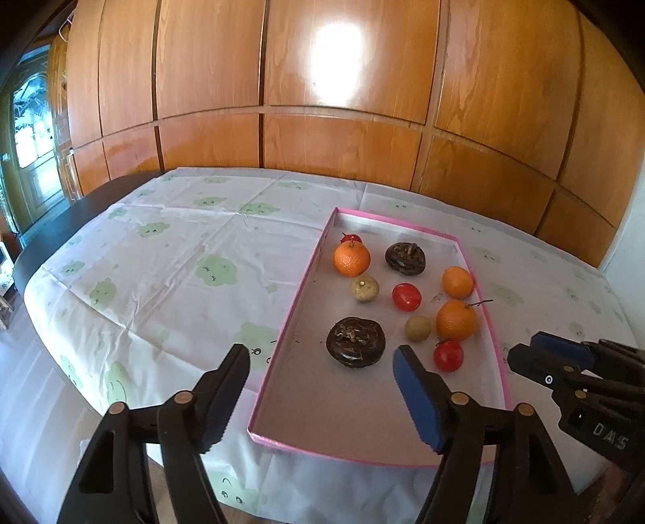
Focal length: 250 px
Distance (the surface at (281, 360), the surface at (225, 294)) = 4.0 inches
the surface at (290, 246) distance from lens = 12.3 inches
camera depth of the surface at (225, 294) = 9.5 inches
